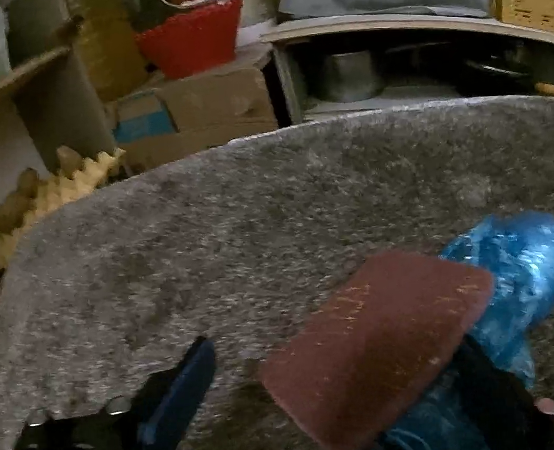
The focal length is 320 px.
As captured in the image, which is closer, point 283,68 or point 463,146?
point 463,146

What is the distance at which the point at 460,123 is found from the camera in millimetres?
232

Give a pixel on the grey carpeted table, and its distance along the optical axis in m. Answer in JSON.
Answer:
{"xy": [279, 213], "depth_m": 0.199}

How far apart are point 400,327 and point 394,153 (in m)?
0.15

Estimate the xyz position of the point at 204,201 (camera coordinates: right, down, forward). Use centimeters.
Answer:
(-5.2, -1.7, 22.7)

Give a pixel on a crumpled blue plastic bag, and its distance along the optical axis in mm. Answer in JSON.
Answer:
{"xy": [510, 281], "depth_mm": 90}

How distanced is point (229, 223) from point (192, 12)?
520 millimetres

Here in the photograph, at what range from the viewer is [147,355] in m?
0.15

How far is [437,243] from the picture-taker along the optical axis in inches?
6.03

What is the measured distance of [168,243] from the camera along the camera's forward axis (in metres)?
0.21

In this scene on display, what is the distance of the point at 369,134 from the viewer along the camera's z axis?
0.783 ft

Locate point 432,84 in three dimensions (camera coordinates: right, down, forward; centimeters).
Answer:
(37.2, -36.7, 69.4)

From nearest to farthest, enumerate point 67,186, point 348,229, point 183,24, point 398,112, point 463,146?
1. point 348,229
2. point 463,146
3. point 398,112
4. point 183,24
5. point 67,186

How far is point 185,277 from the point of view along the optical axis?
0.18 m

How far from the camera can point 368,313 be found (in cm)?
11.0

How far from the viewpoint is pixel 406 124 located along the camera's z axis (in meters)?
0.24

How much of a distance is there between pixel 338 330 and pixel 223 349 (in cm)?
6.0

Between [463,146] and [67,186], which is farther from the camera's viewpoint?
[67,186]

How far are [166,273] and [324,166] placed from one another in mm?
126
